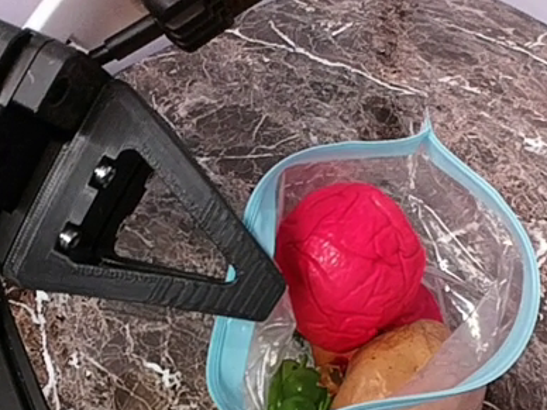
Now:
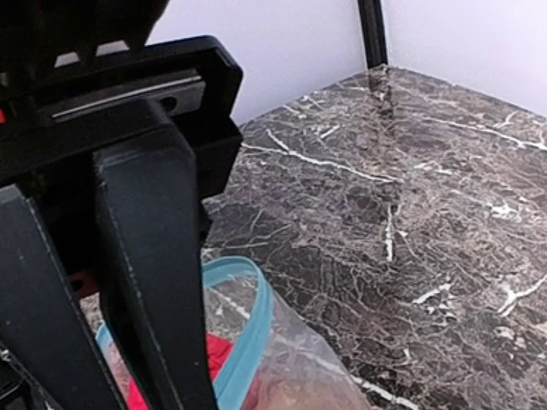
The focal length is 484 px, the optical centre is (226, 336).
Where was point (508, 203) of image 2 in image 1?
[541, 136]
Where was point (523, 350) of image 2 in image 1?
out of view
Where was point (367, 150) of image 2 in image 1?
[385, 54]
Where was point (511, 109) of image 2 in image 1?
[543, 28]
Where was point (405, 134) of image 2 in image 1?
[427, 41]
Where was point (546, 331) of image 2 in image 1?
out of view
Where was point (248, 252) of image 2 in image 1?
[250, 165]
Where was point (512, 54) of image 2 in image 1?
out of view
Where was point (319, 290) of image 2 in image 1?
hidden
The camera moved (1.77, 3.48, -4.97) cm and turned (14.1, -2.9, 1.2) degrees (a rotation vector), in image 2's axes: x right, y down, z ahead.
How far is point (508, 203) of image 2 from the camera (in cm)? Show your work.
In image 1: (541, 136)
Lens distortion: too large to triangulate
Depth: about 42.1 cm
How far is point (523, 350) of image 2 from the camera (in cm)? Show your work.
In image 1: out of view, so can't triangulate
Depth: about 31.6 cm
